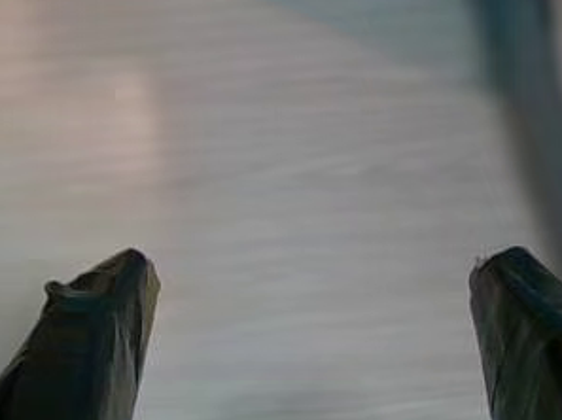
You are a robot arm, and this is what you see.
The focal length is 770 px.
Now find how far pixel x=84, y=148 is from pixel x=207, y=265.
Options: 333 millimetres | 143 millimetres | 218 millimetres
218 millimetres
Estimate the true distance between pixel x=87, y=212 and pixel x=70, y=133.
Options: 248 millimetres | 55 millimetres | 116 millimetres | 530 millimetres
116 millimetres
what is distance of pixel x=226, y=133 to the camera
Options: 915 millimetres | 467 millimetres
915 millimetres
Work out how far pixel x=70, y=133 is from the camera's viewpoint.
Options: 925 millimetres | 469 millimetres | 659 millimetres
925 millimetres
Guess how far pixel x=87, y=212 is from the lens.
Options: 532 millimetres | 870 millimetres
870 millimetres
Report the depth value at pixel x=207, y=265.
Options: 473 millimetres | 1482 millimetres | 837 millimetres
837 millimetres
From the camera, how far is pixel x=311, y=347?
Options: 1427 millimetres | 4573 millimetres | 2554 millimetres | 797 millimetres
797 millimetres
